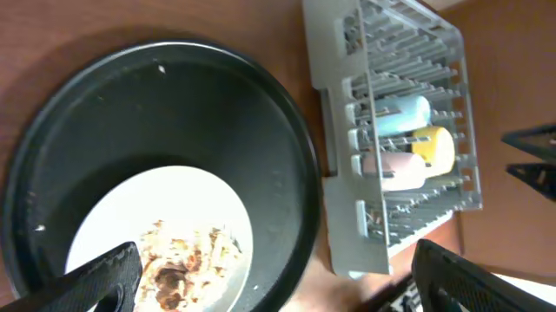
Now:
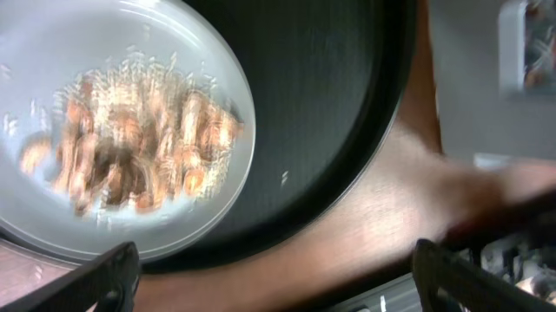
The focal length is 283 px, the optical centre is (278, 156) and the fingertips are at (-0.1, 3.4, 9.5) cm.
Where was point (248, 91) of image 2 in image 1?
[250, 227]
